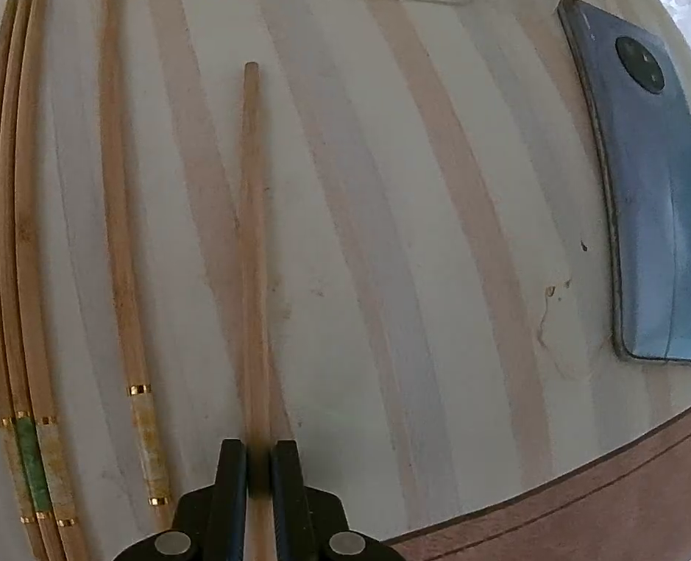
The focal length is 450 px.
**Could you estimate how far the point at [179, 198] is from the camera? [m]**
0.120 m

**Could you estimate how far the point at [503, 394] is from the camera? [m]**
0.127 m

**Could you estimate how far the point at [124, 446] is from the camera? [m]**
0.108 m

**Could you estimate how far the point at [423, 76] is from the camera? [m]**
0.139 m

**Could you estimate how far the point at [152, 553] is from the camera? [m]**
0.063 m

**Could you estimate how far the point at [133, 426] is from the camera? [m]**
0.109 m

